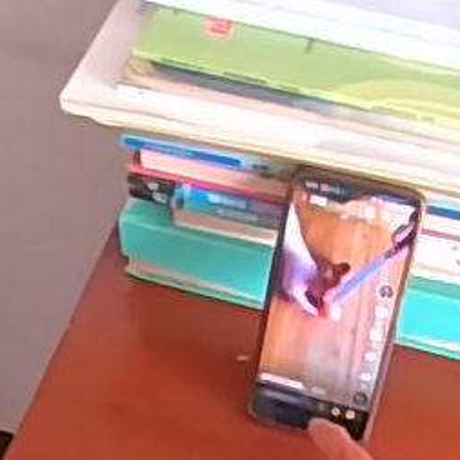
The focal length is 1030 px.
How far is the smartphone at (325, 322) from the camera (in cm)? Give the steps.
Edge pixels: (357, 177), (299, 429)
True size across the line of sight ≈ 15.0 cm
Apparent size = √((357 - 299)² + (429 - 177)²) = 259 px
Distance from the camera = focal length · true size / apparent size = 1030 · 15.0 / 259 = 59.7 cm
